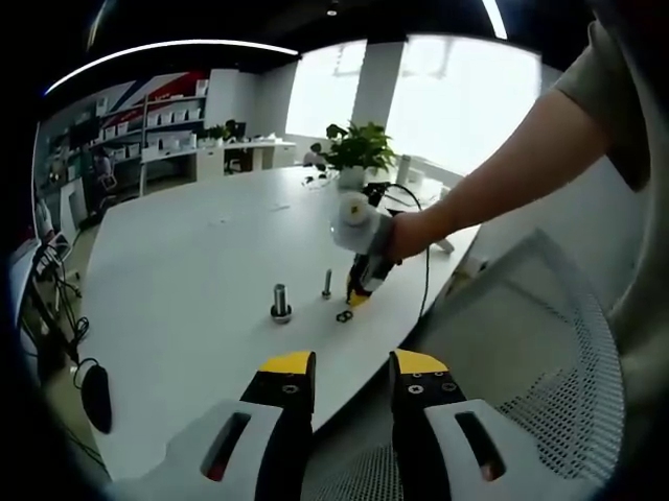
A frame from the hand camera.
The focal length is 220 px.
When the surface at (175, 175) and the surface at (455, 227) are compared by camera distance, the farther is the surface at (175, 175).
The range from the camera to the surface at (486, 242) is 2.10 m.
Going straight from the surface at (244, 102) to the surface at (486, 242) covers 5.58 m.
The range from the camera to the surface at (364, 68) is 2.45 m.
